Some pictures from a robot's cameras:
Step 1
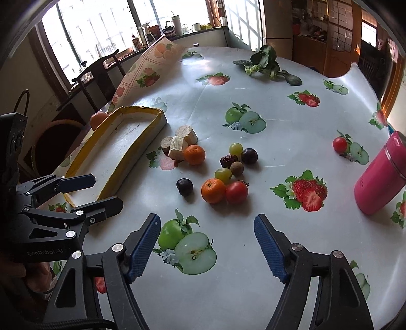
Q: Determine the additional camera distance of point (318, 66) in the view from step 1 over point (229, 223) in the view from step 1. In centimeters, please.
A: 98.5 centimeters.
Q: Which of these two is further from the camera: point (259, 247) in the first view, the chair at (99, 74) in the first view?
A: The chair at (99, 74) in the first view.
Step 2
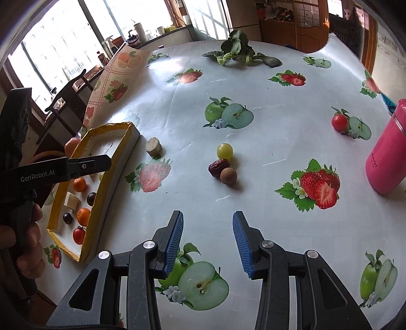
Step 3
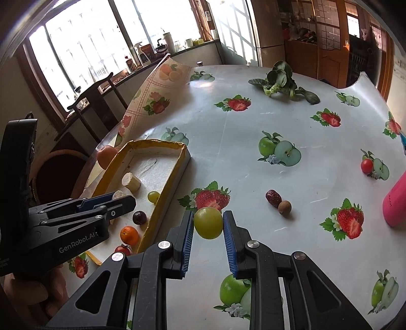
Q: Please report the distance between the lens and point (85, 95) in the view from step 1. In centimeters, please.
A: 86.1 centimeters.
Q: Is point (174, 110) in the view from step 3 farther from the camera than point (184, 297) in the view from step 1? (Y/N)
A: Y.
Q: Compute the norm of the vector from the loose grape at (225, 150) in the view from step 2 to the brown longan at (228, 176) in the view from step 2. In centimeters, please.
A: 4.2 centimeters.
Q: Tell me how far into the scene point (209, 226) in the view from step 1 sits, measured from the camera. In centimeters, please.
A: 20.9 centimeters.
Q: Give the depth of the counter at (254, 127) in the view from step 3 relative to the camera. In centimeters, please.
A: 33.0 centimeters.
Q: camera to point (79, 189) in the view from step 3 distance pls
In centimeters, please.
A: 46.6 centimeters.
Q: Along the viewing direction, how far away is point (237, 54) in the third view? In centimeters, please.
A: 128.5 centimeters.
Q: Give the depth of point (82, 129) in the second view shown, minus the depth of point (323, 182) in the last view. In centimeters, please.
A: 15.9 centimeters.
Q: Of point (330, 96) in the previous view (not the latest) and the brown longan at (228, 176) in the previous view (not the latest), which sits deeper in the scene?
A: Point (330, 96) in the previous view (not the latest).
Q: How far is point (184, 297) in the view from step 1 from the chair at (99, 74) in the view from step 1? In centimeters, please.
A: 147.0 centimeters.
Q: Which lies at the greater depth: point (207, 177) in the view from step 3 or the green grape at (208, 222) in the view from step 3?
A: Point (207, 177) in the view from step 3.
